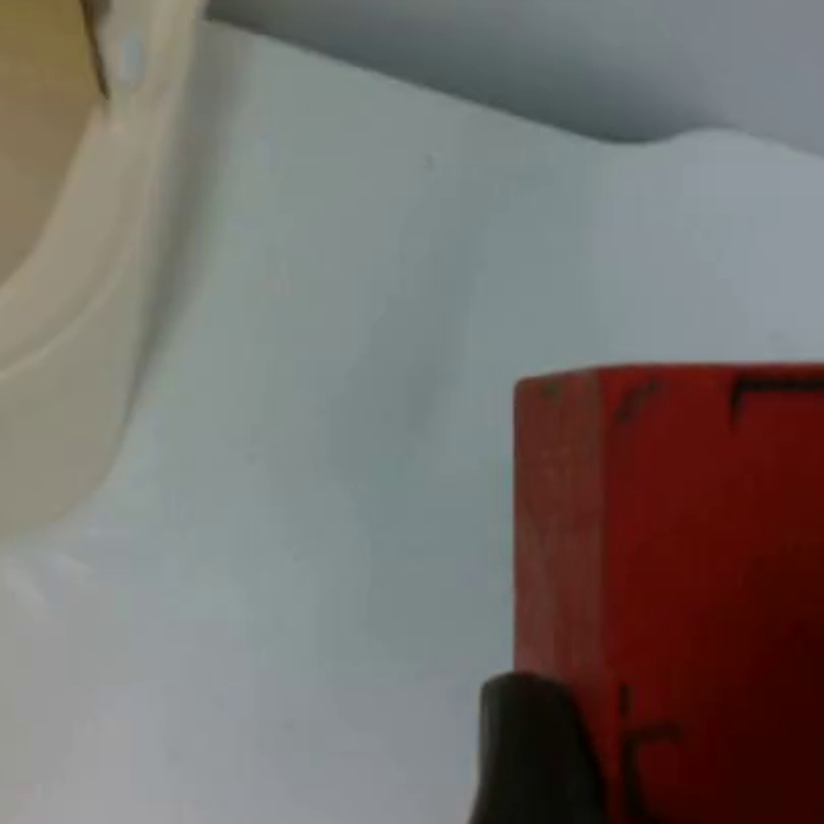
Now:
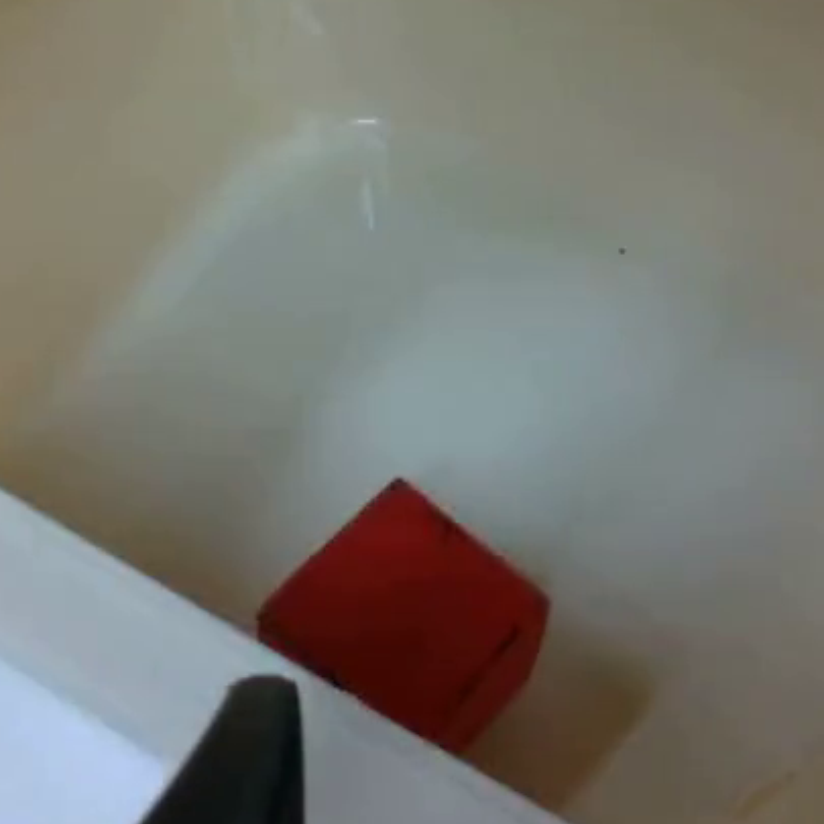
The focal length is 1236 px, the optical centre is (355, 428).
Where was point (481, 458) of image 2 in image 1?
out of view
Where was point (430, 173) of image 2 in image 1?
out of view
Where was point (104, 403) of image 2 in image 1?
out of view
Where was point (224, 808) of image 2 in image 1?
on the gripper
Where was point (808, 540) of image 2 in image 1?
out of view
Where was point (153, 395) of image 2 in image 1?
out of view
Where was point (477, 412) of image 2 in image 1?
out of view
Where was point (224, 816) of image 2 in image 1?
on the gripper
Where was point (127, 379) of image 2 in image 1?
out of view
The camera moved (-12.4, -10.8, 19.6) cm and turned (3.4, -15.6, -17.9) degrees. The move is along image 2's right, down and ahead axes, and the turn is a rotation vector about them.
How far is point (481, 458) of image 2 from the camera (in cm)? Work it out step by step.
Match in image 1: out of view, so can't triangulate
Depth ~ 35.8 cm
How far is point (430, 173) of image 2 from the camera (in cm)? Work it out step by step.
Match in image 1: out of view, so can't triangulate
Depth ~ 39.9 cm
